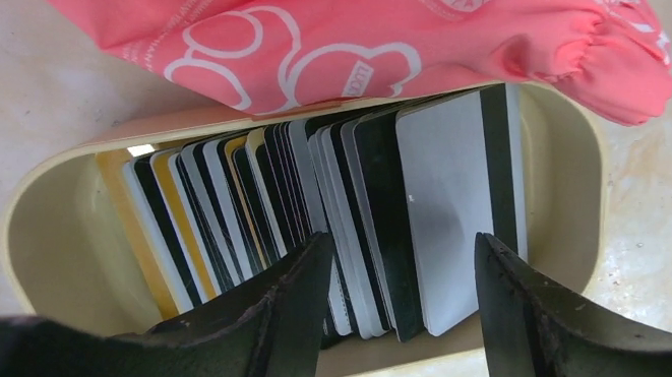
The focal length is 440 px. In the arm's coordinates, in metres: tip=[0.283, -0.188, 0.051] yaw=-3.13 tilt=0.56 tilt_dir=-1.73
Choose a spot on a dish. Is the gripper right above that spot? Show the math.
Dish: pixel (575, 201)
Going straight down, the gripper lands at: (401, 242)
Error right in the picture ≈ 0.067 m
Error up in the picture ≈ 0.009 m
Picture right, in the arm's axes = (cos(yaw), sin(yaw)) = (cos(-3.13), sin(-3.13)) = (-1.000, -0.012)
Picture up, in the arm's axes = (-sin(yaw), cos(yaw)) = (0.012, -1.000)
Move = error right × picture right + error up × picture up = 0.067 × (-1.000, -0.012) + 0.009 × (0.012, -1.000) = (-0.067, -0.010) m
New position = tip + move = (0.283, -0.188) + (-0.067, -0.010) = (0.216, -0.198) m
Length of the move = √((-0.067)² + (-0.010)²) = 0.068 m
Lined up (within 0.02 m)? 0.068 ≥ 0.02, so no
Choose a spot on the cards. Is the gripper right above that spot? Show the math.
Cards: pixel (441, 207)
Going straight down, the gripper lands at: (401, 242)
Error right in the picture ≈ 0.014 m
Error up in the picture ≈ 0.012 m
Picture right, in the arm's axes = (cos(yaw), sin(yaw)) = (cos(-3.13), sin(-3.13)) = (-1.000, -0.012)
Picture up, in the arm's axes = (-sin(yaw), cos(yaw)) = (0.012, -1.000)
Move = error right × picture right + error up × picture up = 0.014 × (-1.000, -0.012) + 0.012 × (0.012, -1.000) = (-0.014, -0.012) m
New position = tip + move = (0.283, -0.188) + (-0.014, -0.012) = (0.269, -0.200) m
Length of the move = √((-0.014)² + (-0.012)²) = 0.018 m
Lined up (within 0.02 m)? 0.018 < 0.02, so yes
